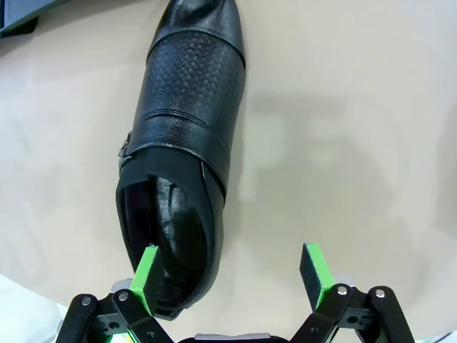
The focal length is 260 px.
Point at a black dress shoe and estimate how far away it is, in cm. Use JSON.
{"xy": [175, 163], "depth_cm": 14.3}
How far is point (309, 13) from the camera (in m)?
0.193
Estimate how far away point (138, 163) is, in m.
0.148
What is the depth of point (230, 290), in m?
0.259
